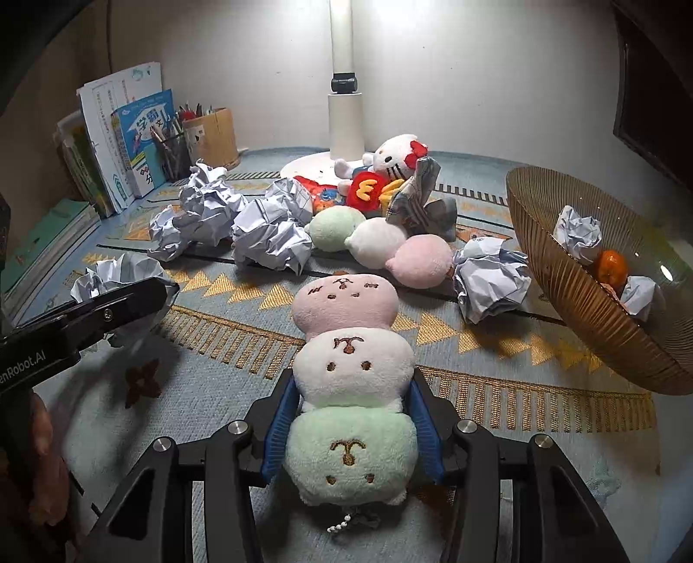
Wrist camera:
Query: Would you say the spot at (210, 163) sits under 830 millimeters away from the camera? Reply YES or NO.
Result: YES
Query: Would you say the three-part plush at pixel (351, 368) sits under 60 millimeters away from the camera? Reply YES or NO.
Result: NO
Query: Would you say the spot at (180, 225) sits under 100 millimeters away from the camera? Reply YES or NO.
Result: NO
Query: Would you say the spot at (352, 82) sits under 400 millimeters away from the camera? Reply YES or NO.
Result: YES
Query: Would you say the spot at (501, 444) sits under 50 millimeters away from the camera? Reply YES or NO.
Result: NO
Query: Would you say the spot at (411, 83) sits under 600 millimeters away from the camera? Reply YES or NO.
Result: YES
